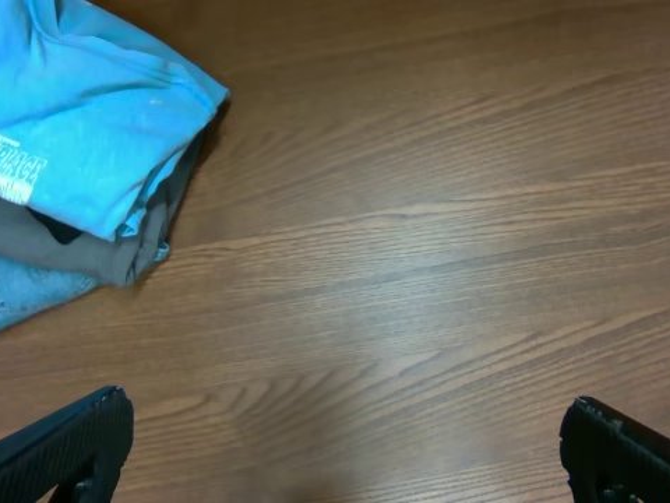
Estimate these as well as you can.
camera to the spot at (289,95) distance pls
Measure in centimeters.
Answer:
Approximately 55.1 cm.
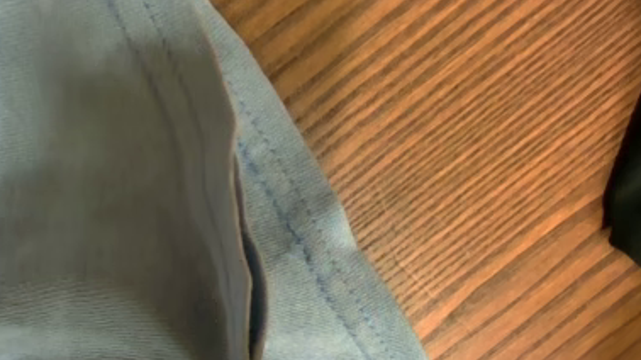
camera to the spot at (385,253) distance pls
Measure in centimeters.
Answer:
Approximately 16.6 cm.
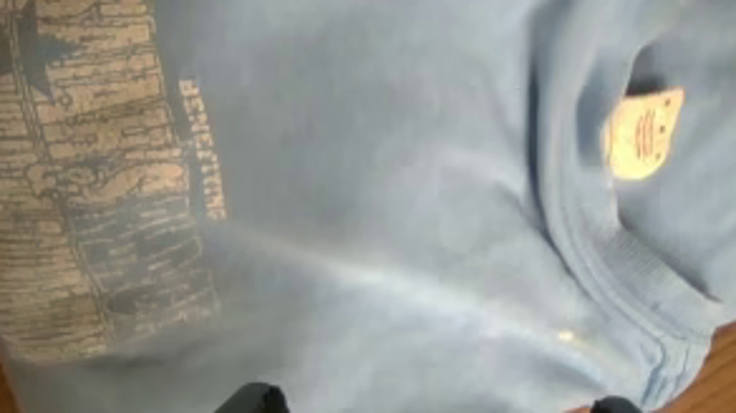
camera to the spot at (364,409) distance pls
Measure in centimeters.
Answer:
Approximately 22.7 cm.
